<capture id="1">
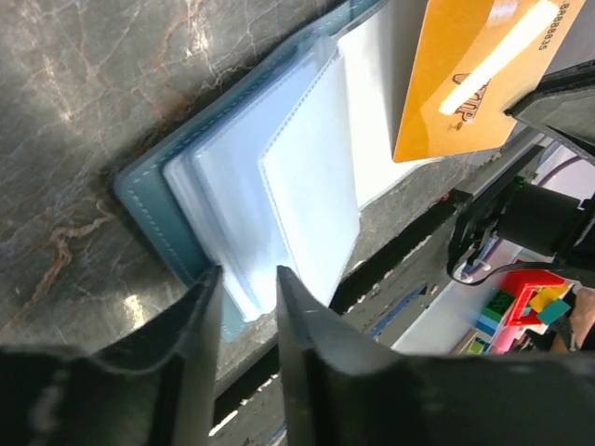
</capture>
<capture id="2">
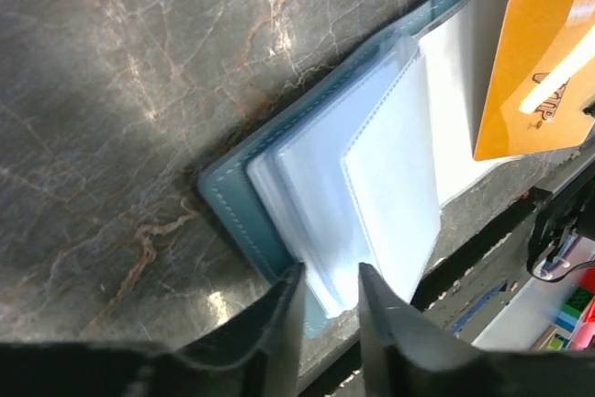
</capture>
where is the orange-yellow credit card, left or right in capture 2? right
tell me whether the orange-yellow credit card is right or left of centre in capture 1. right
